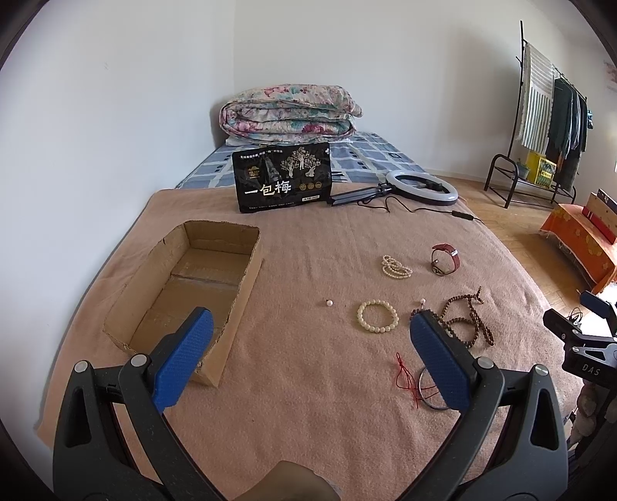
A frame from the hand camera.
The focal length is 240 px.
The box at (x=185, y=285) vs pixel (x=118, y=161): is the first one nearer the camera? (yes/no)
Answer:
yes
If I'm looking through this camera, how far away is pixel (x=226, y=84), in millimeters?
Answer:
1180 mm
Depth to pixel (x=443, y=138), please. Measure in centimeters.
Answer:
161.1 cm
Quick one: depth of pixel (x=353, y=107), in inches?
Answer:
41.9 in
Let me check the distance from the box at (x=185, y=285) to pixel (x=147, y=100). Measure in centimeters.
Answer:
58.5 cm
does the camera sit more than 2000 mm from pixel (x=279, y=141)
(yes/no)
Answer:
no
